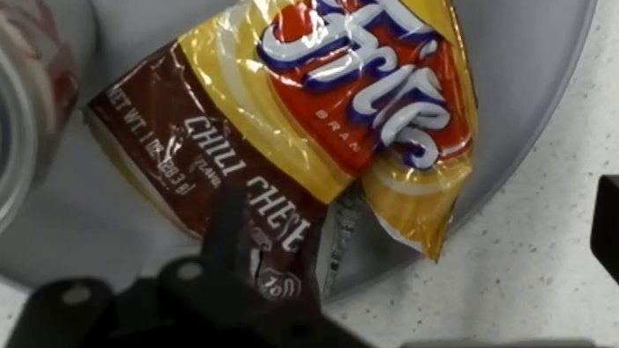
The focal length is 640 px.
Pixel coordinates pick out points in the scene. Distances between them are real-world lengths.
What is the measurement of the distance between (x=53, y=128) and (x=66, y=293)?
3.2 centimetres

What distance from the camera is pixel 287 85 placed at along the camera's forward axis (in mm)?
209

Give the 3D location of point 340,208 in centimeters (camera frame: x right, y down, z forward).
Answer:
(1.1, 1.3, 23.9)

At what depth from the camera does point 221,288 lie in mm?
107

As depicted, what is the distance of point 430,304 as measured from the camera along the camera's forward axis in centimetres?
28.6

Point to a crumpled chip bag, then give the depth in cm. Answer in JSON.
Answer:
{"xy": [304, 112], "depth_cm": 21.0}

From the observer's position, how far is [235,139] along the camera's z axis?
211 millimetres

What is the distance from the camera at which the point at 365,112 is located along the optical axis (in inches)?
8.04

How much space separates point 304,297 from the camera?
210 millimetres

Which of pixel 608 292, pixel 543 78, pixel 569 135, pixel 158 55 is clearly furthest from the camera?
pixel 608 292

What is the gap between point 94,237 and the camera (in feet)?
0.750

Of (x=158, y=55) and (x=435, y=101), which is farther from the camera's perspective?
(x=158, y=55)

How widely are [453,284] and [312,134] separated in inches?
4.51

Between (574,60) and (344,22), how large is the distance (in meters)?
0.094

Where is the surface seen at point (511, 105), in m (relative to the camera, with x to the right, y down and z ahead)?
(0.078, -0.027, 0.249)

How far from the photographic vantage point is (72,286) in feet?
0.357

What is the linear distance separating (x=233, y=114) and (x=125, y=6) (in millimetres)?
50

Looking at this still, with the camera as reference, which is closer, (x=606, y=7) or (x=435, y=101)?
(x=435, y=101)
